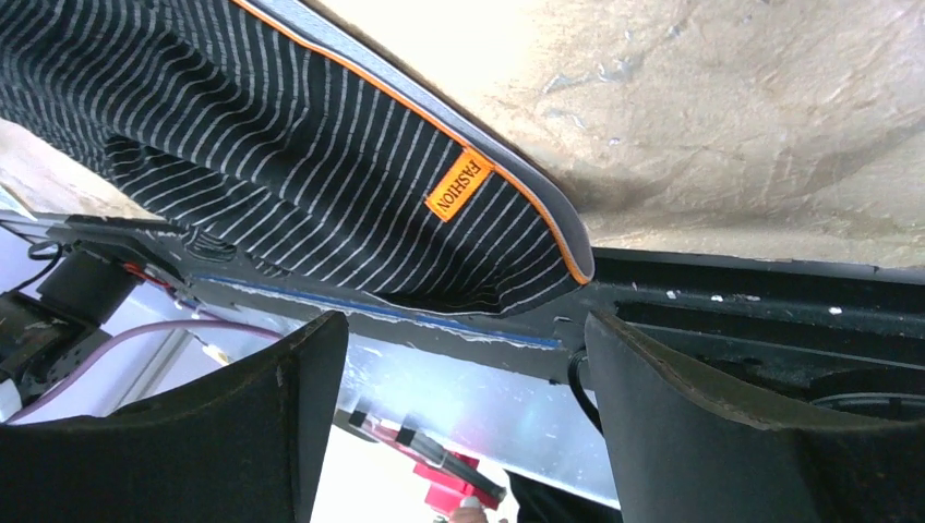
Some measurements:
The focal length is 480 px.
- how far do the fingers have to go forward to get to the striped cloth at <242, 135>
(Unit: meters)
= 0.044
